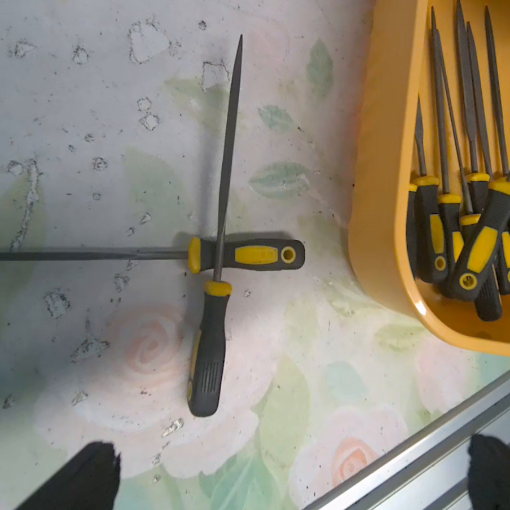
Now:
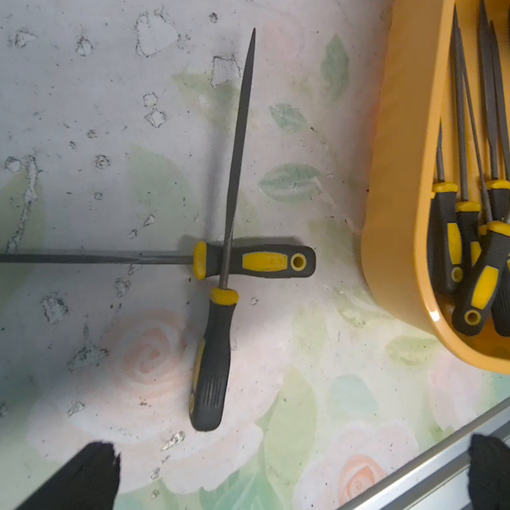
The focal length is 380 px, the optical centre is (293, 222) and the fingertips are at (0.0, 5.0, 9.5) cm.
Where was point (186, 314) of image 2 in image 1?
[183, 307]
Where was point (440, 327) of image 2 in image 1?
[425, 313]
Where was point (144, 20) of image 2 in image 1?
[136, 29]
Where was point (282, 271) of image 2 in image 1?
[273, 263]
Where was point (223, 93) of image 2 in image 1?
[213, 96]
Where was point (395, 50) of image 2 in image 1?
[376, 51]
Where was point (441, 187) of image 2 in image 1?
[423, 180]
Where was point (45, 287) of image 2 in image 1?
[48, 283]
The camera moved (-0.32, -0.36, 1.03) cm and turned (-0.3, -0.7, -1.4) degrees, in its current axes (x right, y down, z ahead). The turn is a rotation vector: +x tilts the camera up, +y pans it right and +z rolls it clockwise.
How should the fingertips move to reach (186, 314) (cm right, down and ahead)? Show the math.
Same point in image 1: (183, 307)
Lens distortion: small
With the camera's turn undone = (183, 307) rotated by (0.3, 0.7, 1.4) degrees = (186, 302)
Shift in y = 302 − 314 = -12 px
Pixels from centre = 302 − 222 = 80 px
Depth = (focal length × move down − pixels from centre × move ahead) / shift = (380 × (-0.36) − 80 × 1.03) / (-12) = (-136.8 − 82.4) / (-12) = -219.2 / (-12) = 18.3 cm
Right of the camera ≈ -5.1 cm
Down from the camera ≈ 4.1 cm
Offset = (right, down, depth) − fingertips = (-5.1, 4.1, 18.3) − (0.0, 5.0, 9.5) = (-5.1, -0.9, 8.8) cm
Would the fingertips close on that exact spot? no
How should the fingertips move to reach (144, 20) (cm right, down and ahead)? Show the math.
Same point in image 1: (136, 29)
Lens distortion: small
With the camera's turn undone = (136, 29) rotated by (0.3, 0.7, 1.4) degrees = (146, 24)
Shift in y = 24 − 20 = 4 px, too small to triangulate
Depth ≈ 17.6 cm
Right of the camera ≈ -6.9 cm
Down from the camera ≈ -8.8 cm
Offset = (right, down, depth) − fingertips = (-6.9, -8.8, 17.6) − (0.0, 5.0, 9.5) = (-6.9, -13.8, 8.1) cm
Would the fingertips close on that exact spot? no
